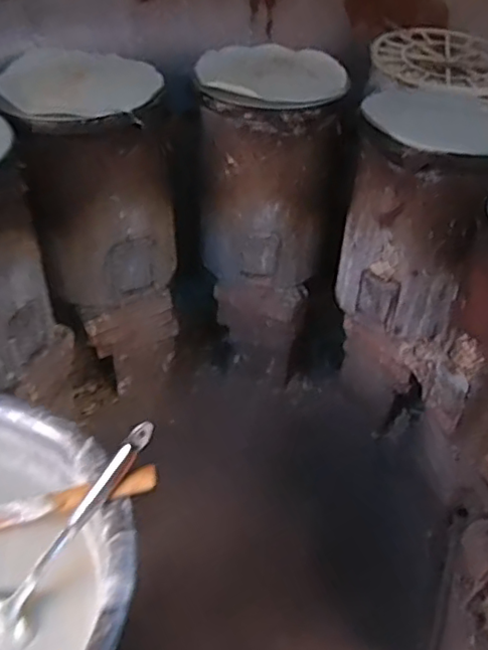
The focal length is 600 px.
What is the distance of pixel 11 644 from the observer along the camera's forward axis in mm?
666

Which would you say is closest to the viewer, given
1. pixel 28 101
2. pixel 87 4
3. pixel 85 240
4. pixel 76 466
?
pixel 76 466

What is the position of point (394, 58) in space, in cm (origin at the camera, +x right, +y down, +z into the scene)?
(43.1, -75.8, 178.6)

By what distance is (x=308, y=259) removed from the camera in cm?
166.9

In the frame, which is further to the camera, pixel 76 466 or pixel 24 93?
pixel 24 93

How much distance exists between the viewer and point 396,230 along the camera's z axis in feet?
4.624

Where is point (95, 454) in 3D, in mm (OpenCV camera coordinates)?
(-191, 166, 764)

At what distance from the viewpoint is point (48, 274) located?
1489 mm

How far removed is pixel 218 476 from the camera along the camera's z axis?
1.749m

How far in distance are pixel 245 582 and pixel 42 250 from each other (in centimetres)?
96.6

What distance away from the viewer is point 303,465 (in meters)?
1.764

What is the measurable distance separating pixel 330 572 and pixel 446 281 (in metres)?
0.780

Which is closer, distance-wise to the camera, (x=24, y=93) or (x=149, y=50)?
(x=24, y=93)

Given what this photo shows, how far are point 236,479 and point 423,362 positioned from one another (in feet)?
2.133

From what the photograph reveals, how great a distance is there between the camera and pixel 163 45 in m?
1.825

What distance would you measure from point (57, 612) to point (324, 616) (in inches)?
35.40

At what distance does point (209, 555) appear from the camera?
5.182 feet

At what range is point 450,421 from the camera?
129.6 centimetres

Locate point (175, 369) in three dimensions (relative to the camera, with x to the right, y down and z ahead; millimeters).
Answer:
(-205, 135, 1802)

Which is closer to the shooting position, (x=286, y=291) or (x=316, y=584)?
(x=316, y=584)

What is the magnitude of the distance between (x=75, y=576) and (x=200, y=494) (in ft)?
3.277

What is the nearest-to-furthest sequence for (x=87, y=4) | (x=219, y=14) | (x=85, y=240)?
(x=85, y=240)
(x=87, y=4)
(x=219, y=14)

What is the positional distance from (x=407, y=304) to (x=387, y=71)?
0.684 meters
